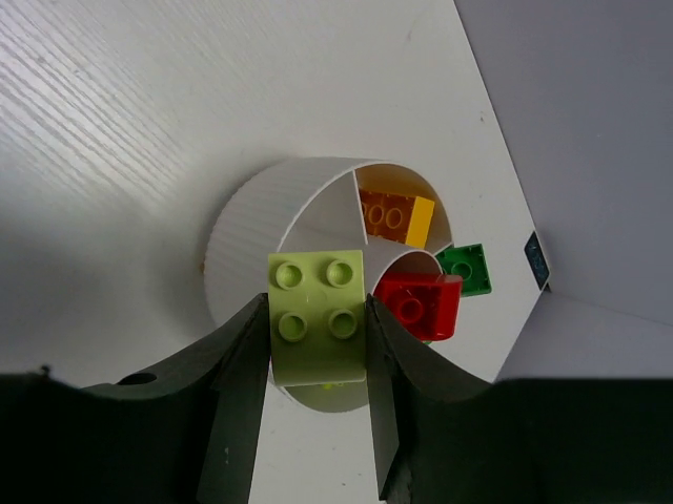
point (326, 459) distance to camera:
39 cm
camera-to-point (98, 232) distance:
22 cm
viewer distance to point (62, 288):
22 cm
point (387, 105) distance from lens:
34 cm
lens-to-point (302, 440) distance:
36 cm
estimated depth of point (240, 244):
21 cm
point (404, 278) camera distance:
21 cm
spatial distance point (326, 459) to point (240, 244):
27 cm
